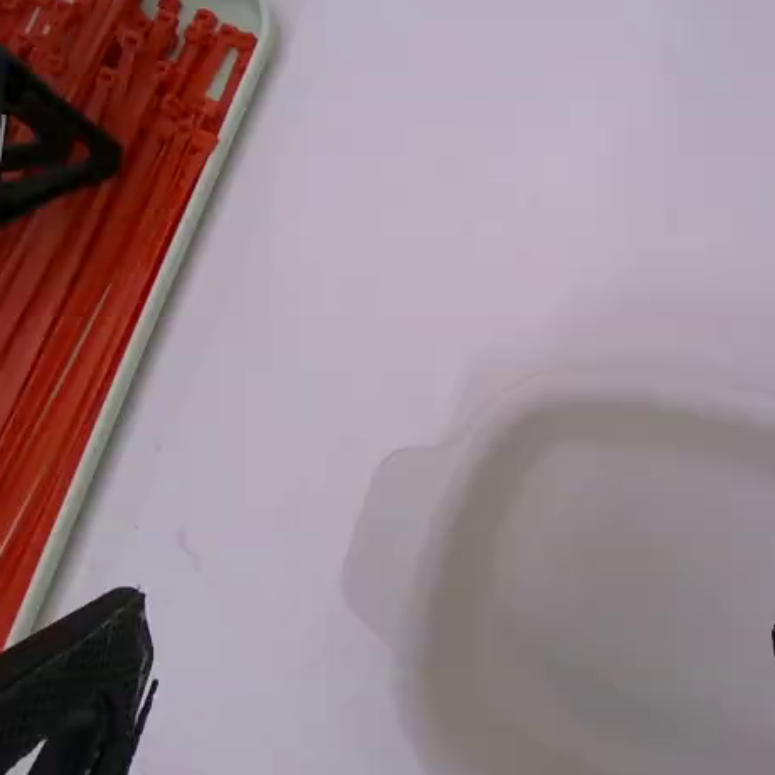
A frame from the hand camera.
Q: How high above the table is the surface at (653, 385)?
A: Approximately 0 millimeters
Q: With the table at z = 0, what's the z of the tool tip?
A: Approximately 153 millimeters
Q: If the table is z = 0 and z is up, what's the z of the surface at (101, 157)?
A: Approximately 26 millimeters
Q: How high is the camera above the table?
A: Approximately 252 millimeters
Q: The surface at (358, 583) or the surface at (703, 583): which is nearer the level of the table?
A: The surface at (703, 583)
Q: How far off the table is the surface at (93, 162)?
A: Approximately 28 millimeters
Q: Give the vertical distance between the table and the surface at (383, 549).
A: Approximately 42 millimeters
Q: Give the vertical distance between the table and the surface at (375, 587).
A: Approximately 41 millimeters
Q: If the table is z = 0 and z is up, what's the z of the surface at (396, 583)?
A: Approximately 41 millimeters
